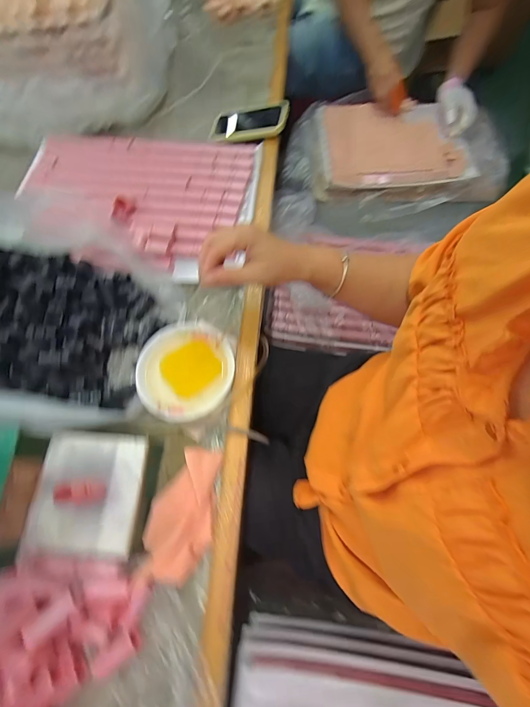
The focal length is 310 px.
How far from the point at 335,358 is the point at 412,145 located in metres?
0.792

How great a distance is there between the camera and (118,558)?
0.335 metres

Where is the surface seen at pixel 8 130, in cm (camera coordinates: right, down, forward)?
(-49.7, -43.2, 60.1)

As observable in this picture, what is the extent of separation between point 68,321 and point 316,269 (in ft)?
1.163

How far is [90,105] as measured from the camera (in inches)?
24.25

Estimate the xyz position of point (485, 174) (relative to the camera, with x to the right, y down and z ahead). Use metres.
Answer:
(0.585, -0.474, 0.822)

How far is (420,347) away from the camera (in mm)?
259

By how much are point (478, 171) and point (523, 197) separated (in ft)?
2.765

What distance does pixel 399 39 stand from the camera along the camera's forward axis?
2.987ft

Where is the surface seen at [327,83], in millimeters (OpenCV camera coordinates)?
(196, -841, 965)

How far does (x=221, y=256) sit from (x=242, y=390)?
0.564 feet

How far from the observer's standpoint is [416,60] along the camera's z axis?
1.032 meters

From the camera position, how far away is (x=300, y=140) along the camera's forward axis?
88.3cm

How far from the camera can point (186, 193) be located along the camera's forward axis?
0.553 metres

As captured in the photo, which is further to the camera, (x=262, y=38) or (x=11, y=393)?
(x=262, y=38)

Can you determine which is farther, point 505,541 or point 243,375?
point 243,375

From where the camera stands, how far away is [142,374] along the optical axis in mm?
428

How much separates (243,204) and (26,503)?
1.681ft

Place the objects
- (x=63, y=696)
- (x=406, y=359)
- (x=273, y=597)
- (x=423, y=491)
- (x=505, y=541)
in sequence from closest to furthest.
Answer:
(x=505, y=541) < (x=423, y=491) < (x=406, y=359) < (x=63, y=696) < (x=273, y=597)

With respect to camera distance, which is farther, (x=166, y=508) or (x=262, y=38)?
(x=262, y=38)

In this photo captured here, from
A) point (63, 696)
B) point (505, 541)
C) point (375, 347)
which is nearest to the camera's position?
point (505, 541)

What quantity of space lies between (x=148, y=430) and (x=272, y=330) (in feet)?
1.342

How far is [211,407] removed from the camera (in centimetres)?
40.5
